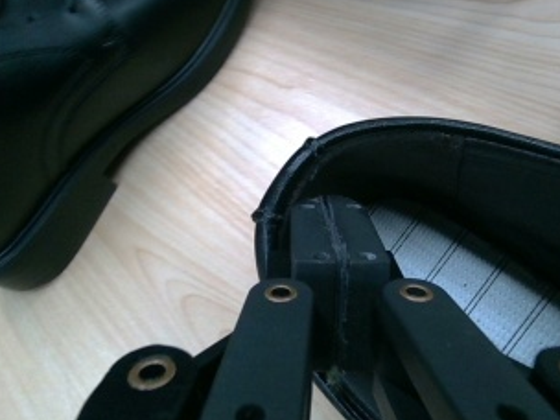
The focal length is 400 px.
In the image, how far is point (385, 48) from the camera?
21.8 cm

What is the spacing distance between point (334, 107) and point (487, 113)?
0.08 meters

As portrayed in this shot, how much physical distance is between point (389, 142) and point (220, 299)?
11.7 cm

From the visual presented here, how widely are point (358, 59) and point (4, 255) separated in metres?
0.22

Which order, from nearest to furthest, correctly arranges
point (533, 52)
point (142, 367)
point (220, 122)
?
point (142, 367), point (533, 52), point (220, 122)

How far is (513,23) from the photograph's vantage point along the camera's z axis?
0.636ft

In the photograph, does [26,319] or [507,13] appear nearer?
[507,13]

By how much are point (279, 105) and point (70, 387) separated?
19.2 cm

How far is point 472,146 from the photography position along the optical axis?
4.36 inches

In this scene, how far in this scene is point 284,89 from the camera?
236 mm

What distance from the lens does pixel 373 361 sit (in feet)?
0.27

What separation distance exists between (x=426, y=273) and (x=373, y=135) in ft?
0.23

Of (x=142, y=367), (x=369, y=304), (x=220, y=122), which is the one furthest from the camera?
(x=220, y=122)

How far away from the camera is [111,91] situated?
0.730 feet

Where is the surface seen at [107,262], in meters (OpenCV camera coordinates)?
(-0.102, 0.031, 0.240)

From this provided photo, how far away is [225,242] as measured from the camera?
213 millimetres

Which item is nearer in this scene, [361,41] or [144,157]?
[361,41]

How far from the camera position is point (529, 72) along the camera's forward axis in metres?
0.18

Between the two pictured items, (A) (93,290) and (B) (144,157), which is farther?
(B) (144,157)

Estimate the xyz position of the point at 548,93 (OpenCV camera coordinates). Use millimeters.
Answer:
(120, -53, 175)

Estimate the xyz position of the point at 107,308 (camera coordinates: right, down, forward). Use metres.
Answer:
(-0.096, 0.055, 0.227)

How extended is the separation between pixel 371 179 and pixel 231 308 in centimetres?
9.2

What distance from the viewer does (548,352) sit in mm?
57
